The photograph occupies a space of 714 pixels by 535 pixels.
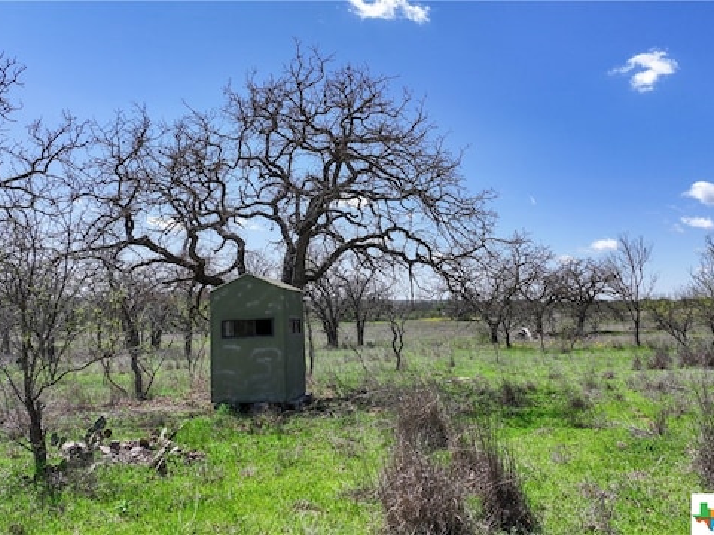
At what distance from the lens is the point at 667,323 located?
26333 millimetres

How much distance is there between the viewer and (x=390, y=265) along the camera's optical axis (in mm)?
15099

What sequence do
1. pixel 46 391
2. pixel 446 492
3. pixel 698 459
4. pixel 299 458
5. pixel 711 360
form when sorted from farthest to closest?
pixel 711 360, pixel 46 391, pixel 299 458, pixel 698 459, pixel 446 492

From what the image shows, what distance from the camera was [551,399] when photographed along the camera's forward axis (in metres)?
12.0

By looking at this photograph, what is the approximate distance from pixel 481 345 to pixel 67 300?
27152 millimetres

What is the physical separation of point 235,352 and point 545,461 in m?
6.35

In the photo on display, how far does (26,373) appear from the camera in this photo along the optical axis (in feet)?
21.1

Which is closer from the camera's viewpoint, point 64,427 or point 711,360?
point 64,427

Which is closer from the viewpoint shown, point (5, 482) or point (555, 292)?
point (5, 482)

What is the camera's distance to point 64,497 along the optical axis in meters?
5.87

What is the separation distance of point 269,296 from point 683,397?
769 cm

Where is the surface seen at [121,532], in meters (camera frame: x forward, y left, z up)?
(5.02, 1.94, -2.19)

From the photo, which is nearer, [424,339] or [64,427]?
[64,427]

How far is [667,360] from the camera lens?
18.0 meters

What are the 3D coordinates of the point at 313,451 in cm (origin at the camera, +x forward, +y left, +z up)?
(799, 57, -238)

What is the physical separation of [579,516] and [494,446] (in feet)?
2.80

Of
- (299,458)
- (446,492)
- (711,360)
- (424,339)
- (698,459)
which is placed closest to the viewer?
(446,492)

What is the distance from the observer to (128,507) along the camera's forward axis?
5631 mm

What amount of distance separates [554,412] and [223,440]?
18.0 feet

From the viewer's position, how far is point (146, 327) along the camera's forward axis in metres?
13.3

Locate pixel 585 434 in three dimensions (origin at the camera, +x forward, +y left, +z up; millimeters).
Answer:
(8565, -3120, -2290)

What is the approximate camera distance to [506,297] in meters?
22.6

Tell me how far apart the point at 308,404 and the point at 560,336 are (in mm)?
25429
